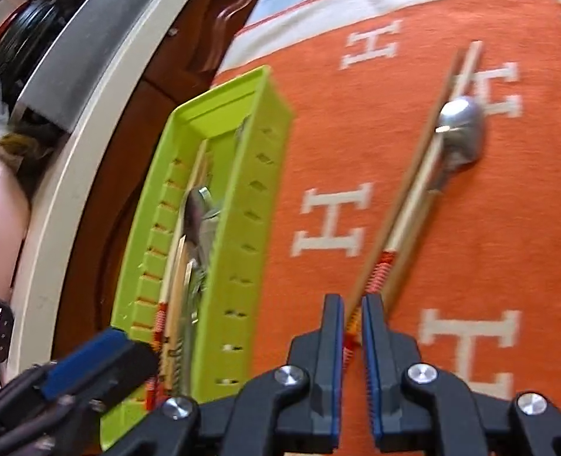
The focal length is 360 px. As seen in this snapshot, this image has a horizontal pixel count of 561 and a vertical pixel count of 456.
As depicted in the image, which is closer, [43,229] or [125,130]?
[43,229]

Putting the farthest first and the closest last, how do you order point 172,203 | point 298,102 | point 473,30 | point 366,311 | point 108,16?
1. point 108,16
2. point 172,203
3. point 298,102
4. point 473,30
5. point 366,311

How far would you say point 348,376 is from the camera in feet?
0.56

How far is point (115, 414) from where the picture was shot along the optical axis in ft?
0.75

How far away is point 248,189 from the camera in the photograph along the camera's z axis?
22.1cm

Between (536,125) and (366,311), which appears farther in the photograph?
(536,125)

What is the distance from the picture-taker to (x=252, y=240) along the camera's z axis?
22.2 cm

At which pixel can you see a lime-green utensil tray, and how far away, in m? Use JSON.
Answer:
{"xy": [263, 182], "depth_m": 0.234}

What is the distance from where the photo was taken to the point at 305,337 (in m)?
0.10

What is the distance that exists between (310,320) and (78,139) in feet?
1.05

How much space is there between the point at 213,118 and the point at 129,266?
0.14m

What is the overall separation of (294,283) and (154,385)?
0.485 ft

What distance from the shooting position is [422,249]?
6.71 inches

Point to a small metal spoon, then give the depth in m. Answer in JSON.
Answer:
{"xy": [460, 133], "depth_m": 0.165}

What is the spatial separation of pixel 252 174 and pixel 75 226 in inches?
9.40

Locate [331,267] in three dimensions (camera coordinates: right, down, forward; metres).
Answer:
(0.029, 0.022, 0.201)

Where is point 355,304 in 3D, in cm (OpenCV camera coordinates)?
(3.7, 3.9, 17.9)

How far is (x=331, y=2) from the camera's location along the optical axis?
30.9cm

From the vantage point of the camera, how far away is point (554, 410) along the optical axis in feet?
0.18
